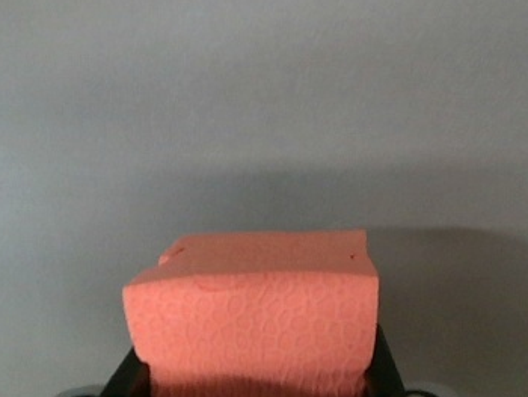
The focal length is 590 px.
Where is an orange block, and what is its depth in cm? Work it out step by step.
Location: (254, 326)
Edge pixels: (151, 368), (366, 365)
Span in the image = sqrt((366 - 151)**2 + (368 - 365)**2) = 215 px
Real span ~ 4.8 cm
Depth = focal length * real span / span in the image = 590 * 4.8 / 215 = 13.2 cm
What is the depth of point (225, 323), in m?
0.128
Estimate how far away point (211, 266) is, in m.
0.137
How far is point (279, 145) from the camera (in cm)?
26.2
